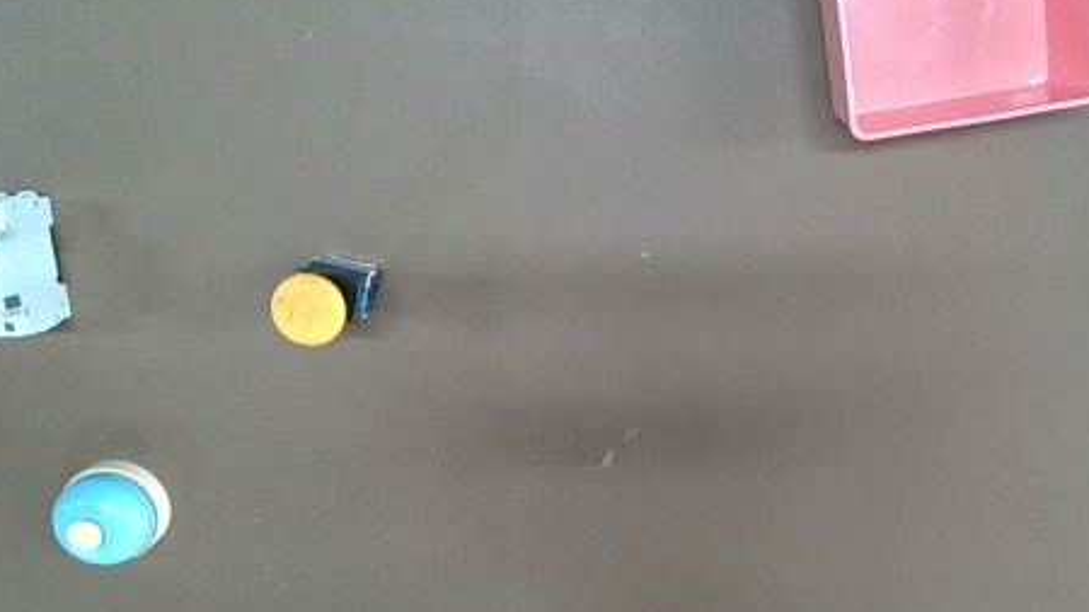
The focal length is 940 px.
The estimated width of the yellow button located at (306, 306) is 4cm.
